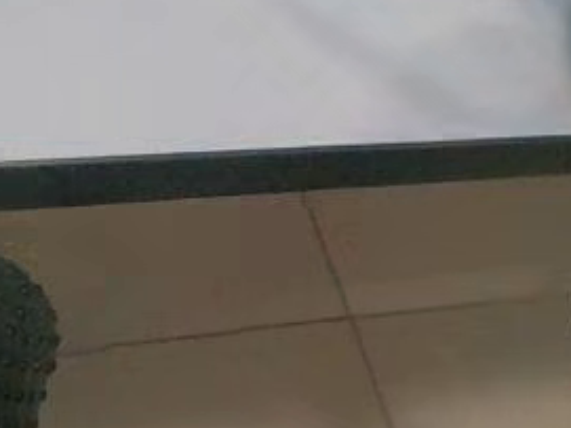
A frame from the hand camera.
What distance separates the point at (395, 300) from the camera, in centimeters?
102.0 centimeters

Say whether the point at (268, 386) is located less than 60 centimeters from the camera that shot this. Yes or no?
No

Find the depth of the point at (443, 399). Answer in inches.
37.8 inches

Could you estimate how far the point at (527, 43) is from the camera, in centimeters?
22.8 centimeters

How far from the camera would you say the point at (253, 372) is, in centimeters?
91.5 centimeters

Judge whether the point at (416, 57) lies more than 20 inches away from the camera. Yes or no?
No

